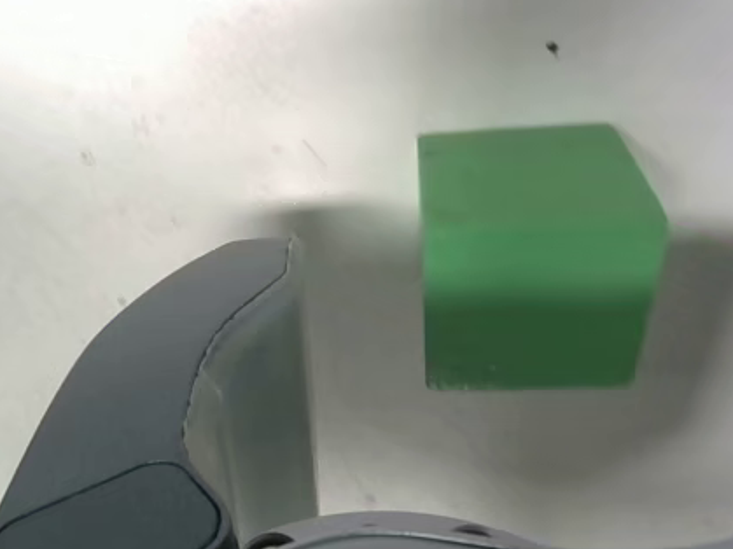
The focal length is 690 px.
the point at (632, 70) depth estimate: 5.7 inches
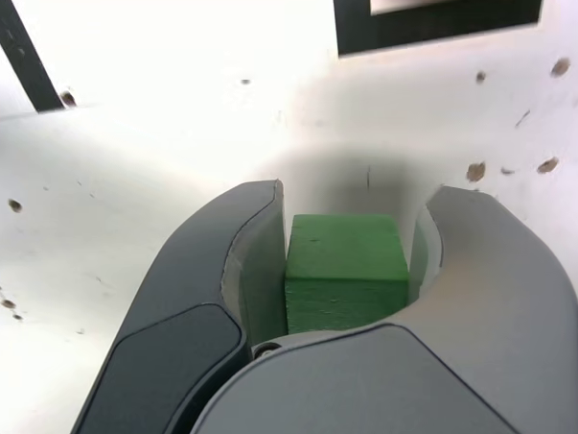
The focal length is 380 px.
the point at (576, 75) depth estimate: 7.7 inches
